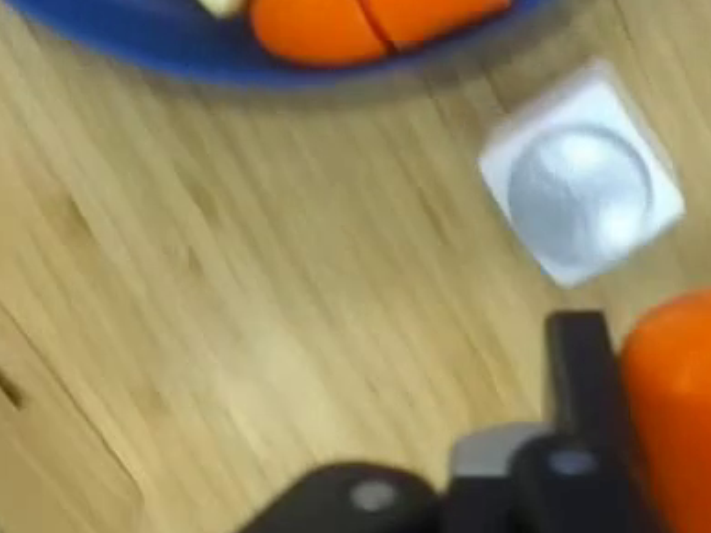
Estimate the camera's range to the spot at (x=568, y=515).
~11.4 centimeters
Range to the spot at (x=503, y=101)?
~35.2 centimeters
What distance is the spot at (x=305, y=387) from the camera at?
~39.2 centimeters
The spot at (x=501, y=400) or the spot at (x=699, y=383), which one's closer?
the spot at (x=699, y=383)
How far does the camera sit from the spot at (x=446, y=239)?
~36.8 centimeters
please estimate depth for the spot at (x=193, y=217)
~38.4 centimeters
Estimate the distance that separates the spot at (x=446, y=239) and the spot at (x=305, y=387).
~6.2 centimeters
